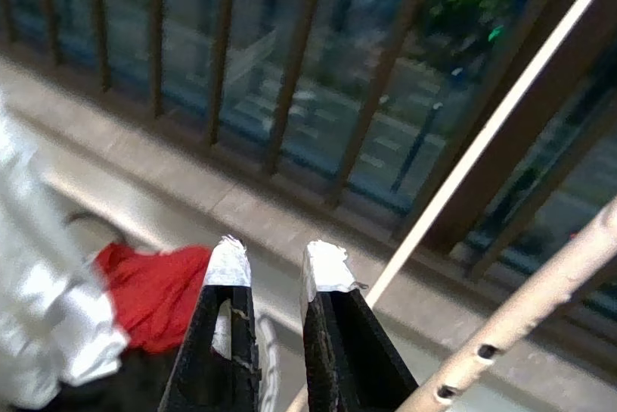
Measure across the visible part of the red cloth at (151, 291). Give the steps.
Real size ≈ 14.4 cm
Endpoints: (149, 352), (153, 254)
Size in pixels = √((153 − 149)² + (352 − 254)²) = 98 px
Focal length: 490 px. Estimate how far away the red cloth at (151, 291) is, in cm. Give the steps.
Depth = focal length × real size / size in pixels = 490 × 14.4 / 98 = 72.0 cm
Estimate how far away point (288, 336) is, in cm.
105.4
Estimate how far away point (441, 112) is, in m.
0.704
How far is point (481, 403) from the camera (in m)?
0.862
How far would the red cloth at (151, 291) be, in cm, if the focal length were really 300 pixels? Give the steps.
Depth = focal length × real size / size in pixels = 300 × 14.4 / 98 = 44.1 cm
